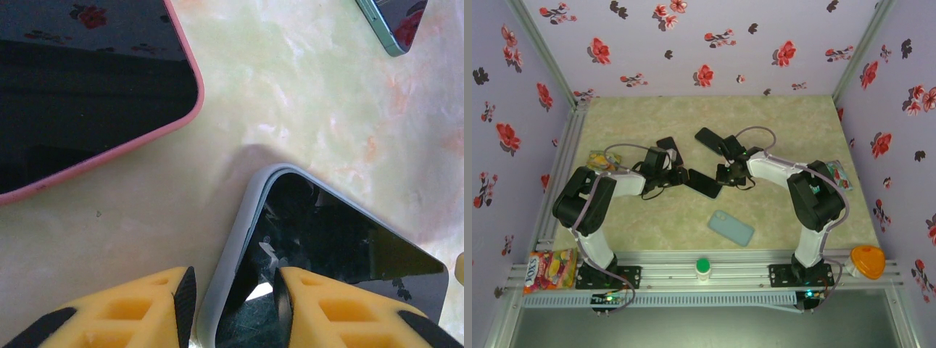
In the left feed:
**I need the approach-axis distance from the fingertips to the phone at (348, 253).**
Still 2.9 cm.

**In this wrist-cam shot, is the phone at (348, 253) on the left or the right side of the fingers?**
Right, as far as I can tell.

